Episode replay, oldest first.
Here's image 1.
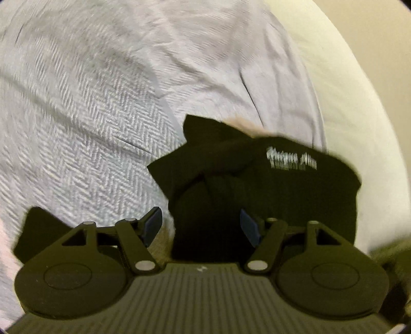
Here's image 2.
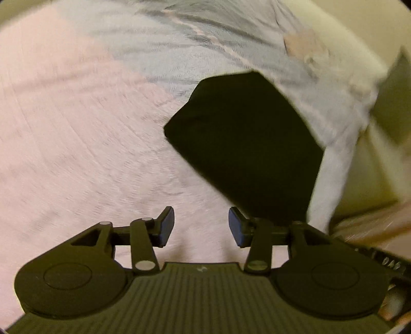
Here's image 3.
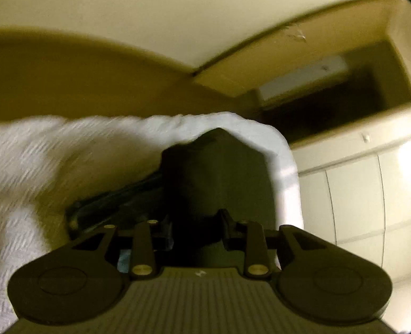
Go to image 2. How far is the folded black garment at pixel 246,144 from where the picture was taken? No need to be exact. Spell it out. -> Eleven inches
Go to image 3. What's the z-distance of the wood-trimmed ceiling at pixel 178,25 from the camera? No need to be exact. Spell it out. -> Thirty-three inches
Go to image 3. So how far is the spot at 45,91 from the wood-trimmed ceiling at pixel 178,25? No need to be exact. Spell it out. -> Twenty-nine inches
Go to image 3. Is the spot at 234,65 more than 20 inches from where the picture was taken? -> Yes
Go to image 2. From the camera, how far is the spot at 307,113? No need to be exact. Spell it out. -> Sixteen inches
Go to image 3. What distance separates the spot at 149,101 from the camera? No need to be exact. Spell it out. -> Forty-one inches
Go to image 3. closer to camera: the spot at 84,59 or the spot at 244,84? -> The spot at 84,59
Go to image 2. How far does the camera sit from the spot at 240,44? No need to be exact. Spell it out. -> Nineteen inches
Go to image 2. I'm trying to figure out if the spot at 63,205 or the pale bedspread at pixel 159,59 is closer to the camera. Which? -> The spot at 63,205
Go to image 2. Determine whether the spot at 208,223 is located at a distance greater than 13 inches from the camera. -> No
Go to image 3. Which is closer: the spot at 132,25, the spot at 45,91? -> The spot at 45,91
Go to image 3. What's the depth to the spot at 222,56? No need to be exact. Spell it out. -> Forty-six inches
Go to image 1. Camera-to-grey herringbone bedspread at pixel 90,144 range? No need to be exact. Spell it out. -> Eight inches
